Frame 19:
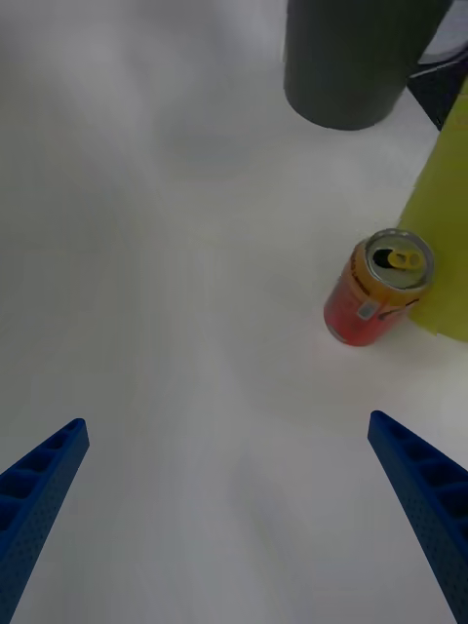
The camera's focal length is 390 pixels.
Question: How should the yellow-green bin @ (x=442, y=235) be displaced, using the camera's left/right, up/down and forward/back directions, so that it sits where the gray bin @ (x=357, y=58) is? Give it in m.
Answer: Left 0.028 metres / up 0.219 metres / forward 0.117 metres.

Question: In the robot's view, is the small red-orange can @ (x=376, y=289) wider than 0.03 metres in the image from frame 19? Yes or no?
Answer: Yes.

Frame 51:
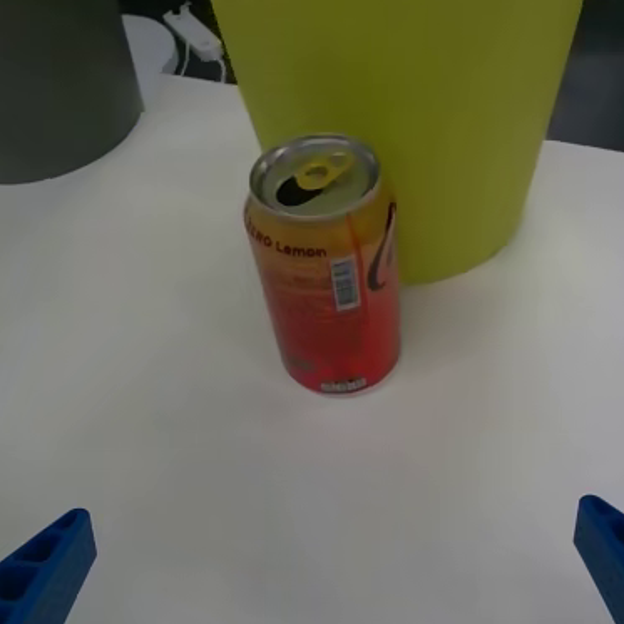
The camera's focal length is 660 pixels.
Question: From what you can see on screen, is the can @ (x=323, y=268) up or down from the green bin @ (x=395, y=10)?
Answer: Down.

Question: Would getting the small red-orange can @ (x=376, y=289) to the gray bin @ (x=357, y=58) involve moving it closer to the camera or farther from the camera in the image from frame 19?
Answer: Farther.

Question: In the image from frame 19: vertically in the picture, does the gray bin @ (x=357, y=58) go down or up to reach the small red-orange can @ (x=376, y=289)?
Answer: Down.

